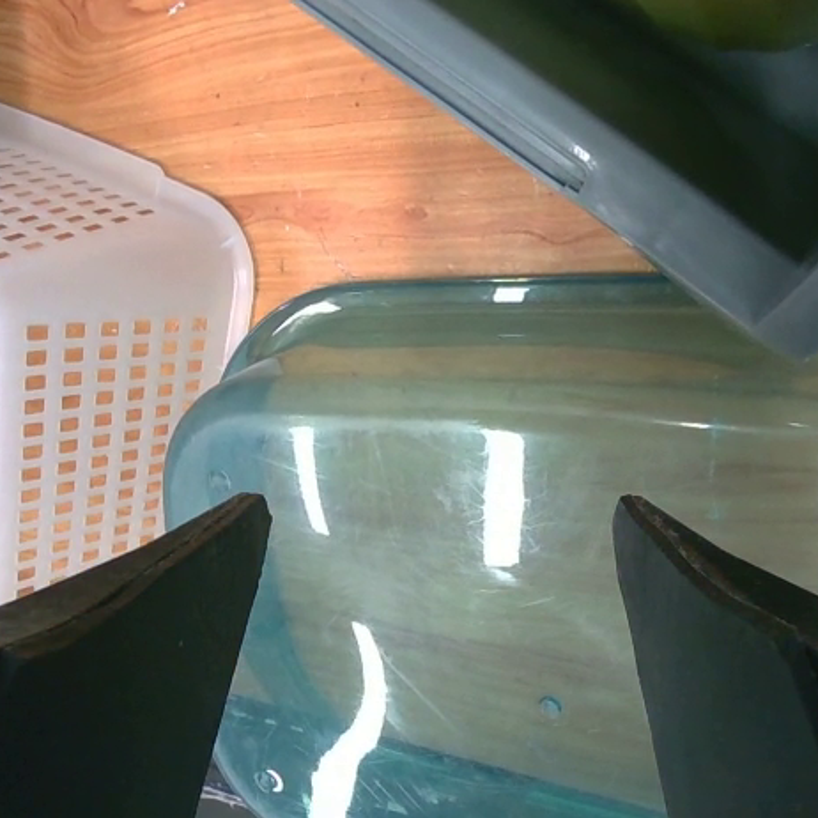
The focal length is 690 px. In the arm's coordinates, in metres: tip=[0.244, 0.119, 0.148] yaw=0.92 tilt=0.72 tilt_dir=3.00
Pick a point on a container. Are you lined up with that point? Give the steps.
Container: at (443, 438)
Going straight down, the gripper lands at: (517, 446)
Error right in the picture ≈ -0.023 m
Error up in the picture ≈ 0.000 m
Picture right, in the arm's axes = (cos(yaw), sin(yaw)) = (cos(0.92), sin(0.92)) = (0.606, 0.796)
Picture up, in the arm's axes = (-sin(yaw), cos(yaw)) = (-0.796, 0.606)
Move = error right × picture right + error up × picture up = -0.023 × (0.606, 0.796) + 0.000 × (-0.796, 0.606) = (-0.014, -0.018) m
Goal = tip + move = (0.244, 0.119) + (-0.014, -0.018) = (0.230, 0.101) m
Distance to move = √((-0.014)² + (-0.018)²) = 0.023 m
Lined up (within 0.02 m)? 0.023 ≥ 0.02, so no
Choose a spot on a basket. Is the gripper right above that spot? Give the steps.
Basket: at (80, 284)
Going straight down, the gripper lands at: (517, 446)
Error right in the picture ≈ -0.195 m
Error up in the picture ≈ 0.040 m
Picture right, in the arm's axes = (cos(yaw), sin(yaw)) = (cos(0.92), sin(0.92)) = (0.606, 0.796)
Picture up, in the arm's axes = (-sin(yaw), cos(yaw)) = (-0.796, 0.606)
Move = error right × picture right + error up × picture up = -0.195 × (0.606, 0.796) + 0.040 × (-0.796, 0.606) = (-0.150, -0.131) m
Goal = tip + move = (0.244, 0.119) + (-0.150, -0.131) = (0.094, -0.012) m
Distance to move = √((-0.150)² + (-0.131)²) = 0.199 m
Lined up (within 0.02 m)? 0.199 ≥ 0.02, so no
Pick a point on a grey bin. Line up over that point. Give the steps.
Grey bin: at (804, 181)
Going straight down, the gripper lands at: (517, 446)
Error right in the picture ≈ 0.069 m
Error up in the picture ≈ 0.074 m
Picture right, in the arm's axes = (cos(yaw), sin(yaw)) = (cos(0.92), sin(0.92)) = (0.606, 0.796)
Picture up, in the arm's axes = (-sin(yaw), cos(yaw)) = (-0.796, 0.606)
Move = error right × picture right + error up × picture up = 0.069 × (0.606, 0.796) + 0.074 × (-0.796, 0.606) = (-0.017, 0.100) m
Goal = tip + move = (0.244, 0.119) + (-0.017, 0.100) = (0.227, 0.219) m
Distance to move = √((-0.017)² + 0.100²) = 0.101 m
Lined up before moving (within 0.02 m)? 0.101 ≥ 0.02, so no
